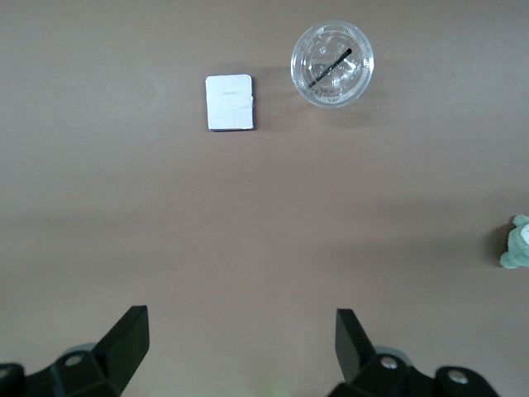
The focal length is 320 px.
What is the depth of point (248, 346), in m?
0.63
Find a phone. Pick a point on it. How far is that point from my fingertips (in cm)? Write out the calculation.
Where the fingertips would meet: at (245, 316), depth: about 16.4 cm
Phone: at (229, 101), depth: about 52.0 cm
Ahead = object depth - fingertip depth = 52.0 - 16.4 = 35.6 cm
Right of the fingertips: about -5.0 cm
Down from the fingertips: about -22.0 cm
Distance = sqrt(ahead^2 + right^2 + down^2) = sqrt(35.6^2 + (-5.0)^2 + (-22.0)^2) = 42.1 cm
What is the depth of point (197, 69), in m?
0.52
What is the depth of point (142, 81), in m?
0.53
